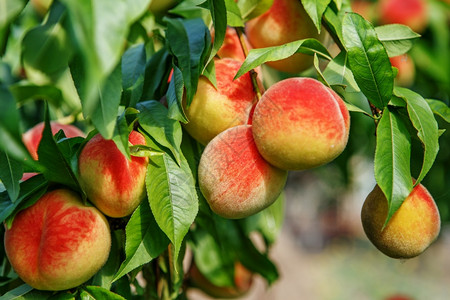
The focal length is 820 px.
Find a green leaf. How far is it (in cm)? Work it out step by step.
Pixel: (393, 160)
Opposite edges: (388, 221), (390, 110)
Apparent span = √((390 - 388)² + (221 - 110)²) = 111 px
Physical span ≈ 7.7 cm
Distance = focal length · physical span / apparent span = 820 · 7.7 / 111 = 56.9 cm
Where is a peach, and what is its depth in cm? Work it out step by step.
Pixel: (58, 242)
Opposite edges: (10, 261), (107, 222)
Apparent span = √((107 - 10)² + (261 - 222)²) = 105 px
Physical span ≈ 7.4 cm
Distance = focal length · physical span / apparent span = 820 · 7.4 / 105 = 57.8 cm
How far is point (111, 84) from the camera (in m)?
0.517
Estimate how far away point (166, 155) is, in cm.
58.8
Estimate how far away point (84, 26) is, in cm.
42.1
